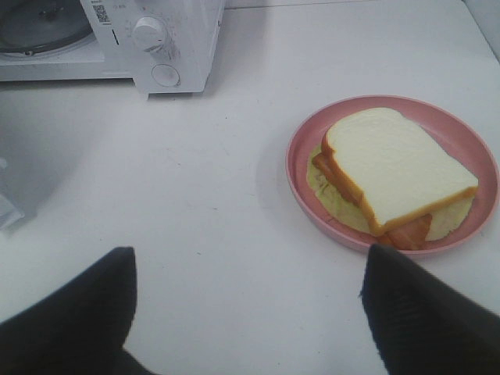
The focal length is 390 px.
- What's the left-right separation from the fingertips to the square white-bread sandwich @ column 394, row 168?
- Right 14.3 centimetres
